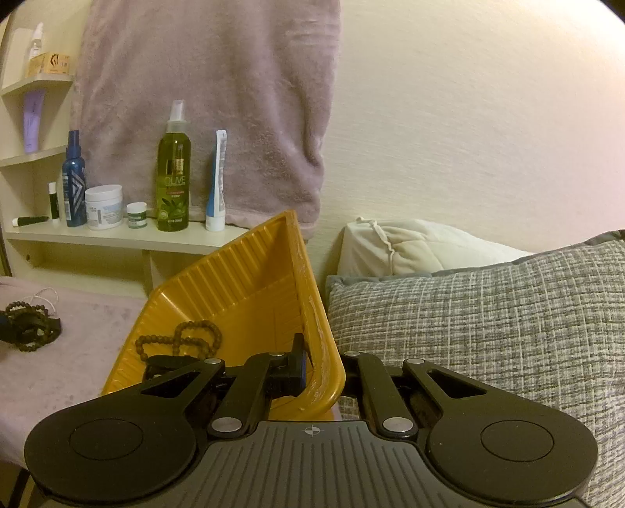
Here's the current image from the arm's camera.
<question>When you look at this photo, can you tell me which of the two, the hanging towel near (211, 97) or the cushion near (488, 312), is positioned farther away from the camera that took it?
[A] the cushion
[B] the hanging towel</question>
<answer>[B] the hanging towel</answer>
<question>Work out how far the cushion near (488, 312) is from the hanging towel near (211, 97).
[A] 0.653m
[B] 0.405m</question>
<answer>[B] 0.405m</answer>
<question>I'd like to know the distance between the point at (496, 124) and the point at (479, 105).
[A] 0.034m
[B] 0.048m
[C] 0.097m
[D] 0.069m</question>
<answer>[B] 0.048m</answer>
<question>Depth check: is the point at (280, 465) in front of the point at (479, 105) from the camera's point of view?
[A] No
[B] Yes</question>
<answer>[B] Yes</answer>
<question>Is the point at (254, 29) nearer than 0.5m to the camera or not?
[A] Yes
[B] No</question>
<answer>[A] Yes</answer>
